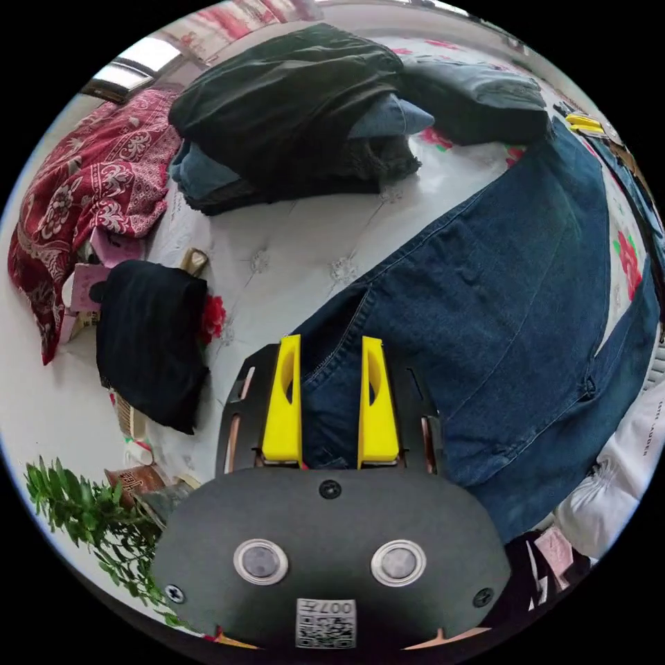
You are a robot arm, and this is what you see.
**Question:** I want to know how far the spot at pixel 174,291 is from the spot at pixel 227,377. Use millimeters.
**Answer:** I'd say 134 mm.

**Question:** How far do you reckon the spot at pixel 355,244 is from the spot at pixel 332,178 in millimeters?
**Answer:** Just about 78 mm.

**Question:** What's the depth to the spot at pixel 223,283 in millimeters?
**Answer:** It's roughly 243 mm from the lens.

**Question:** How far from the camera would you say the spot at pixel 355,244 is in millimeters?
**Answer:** 202 mm, roughly.

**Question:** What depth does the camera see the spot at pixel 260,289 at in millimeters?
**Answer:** Roughly 229 mm from the viewpoint.

